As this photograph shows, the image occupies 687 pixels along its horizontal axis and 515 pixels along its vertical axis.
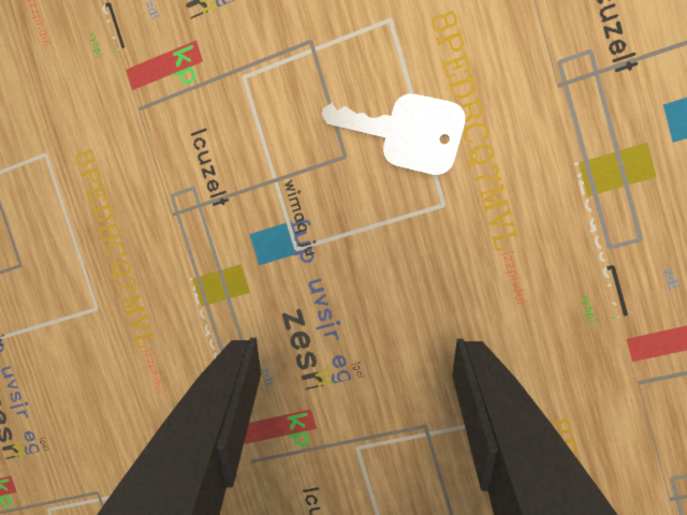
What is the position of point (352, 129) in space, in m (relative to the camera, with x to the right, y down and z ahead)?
(0.003, -0.049, 0.179)

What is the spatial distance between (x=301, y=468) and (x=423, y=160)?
0.137 m

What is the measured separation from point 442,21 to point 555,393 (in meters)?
0.144

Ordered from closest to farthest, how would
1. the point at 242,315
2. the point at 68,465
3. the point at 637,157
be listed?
the point at 637,157, the point at 242,315, the point at 68,465

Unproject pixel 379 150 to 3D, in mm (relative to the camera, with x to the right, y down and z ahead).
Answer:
(14, -41, 181)

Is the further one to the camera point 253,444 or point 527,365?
point 253,444

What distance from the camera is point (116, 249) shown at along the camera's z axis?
0.675 ft

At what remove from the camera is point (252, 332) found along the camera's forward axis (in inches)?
7.81

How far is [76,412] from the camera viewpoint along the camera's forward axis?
219 mm

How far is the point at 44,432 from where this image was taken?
8.79 inches

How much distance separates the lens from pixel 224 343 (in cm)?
20.1

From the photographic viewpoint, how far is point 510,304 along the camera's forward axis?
17.8 centimetres

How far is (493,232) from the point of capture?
0.578ft

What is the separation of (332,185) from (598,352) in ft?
0.387

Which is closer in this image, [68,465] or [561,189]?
[561,189]

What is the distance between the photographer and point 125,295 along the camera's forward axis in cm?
20.7

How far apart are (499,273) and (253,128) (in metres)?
0.112
